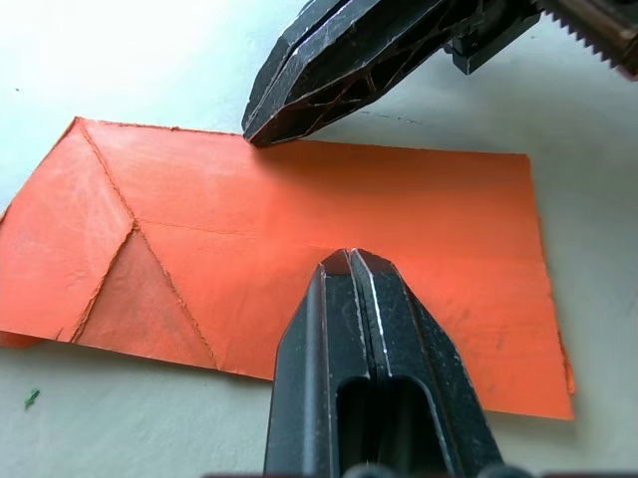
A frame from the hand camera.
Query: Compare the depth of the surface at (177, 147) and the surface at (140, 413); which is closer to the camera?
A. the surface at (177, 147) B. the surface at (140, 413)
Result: B
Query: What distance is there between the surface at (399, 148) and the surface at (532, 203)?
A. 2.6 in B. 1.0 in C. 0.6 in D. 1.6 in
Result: D
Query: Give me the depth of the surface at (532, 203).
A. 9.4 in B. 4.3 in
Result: B
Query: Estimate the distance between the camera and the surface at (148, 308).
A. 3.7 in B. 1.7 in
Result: A
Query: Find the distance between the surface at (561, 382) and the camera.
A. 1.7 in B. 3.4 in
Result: B
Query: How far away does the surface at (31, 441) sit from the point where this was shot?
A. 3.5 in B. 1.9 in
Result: A
